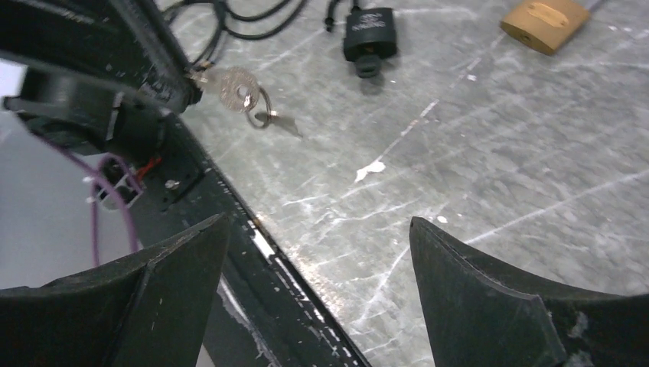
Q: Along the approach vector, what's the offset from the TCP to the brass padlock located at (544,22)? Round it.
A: 22 cm.
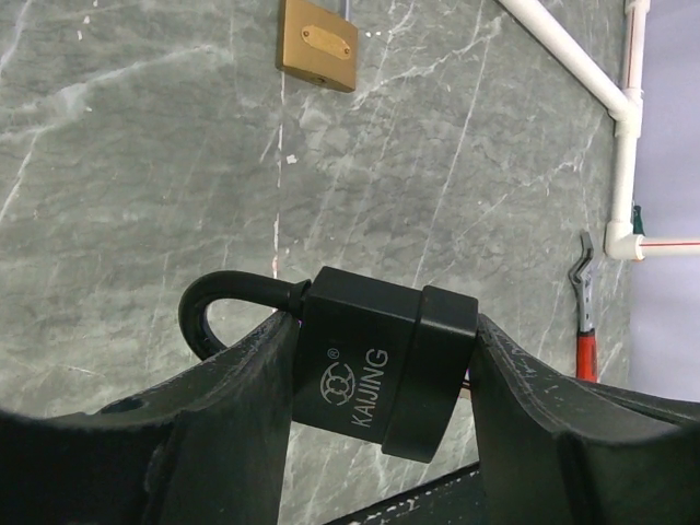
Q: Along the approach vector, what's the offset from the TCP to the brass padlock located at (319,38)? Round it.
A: 23 cm.
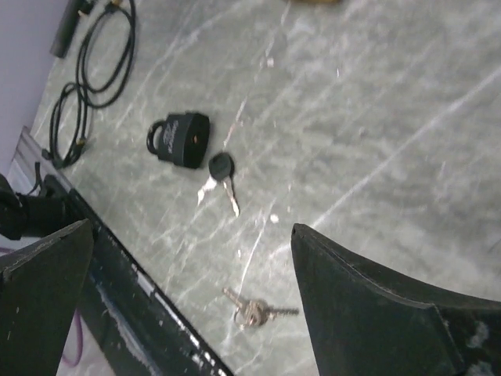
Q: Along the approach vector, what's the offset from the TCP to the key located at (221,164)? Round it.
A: 15 cm.
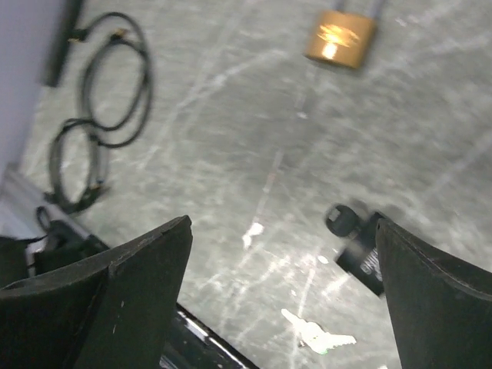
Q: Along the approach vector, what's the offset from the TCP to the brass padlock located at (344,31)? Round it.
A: 22 cm.
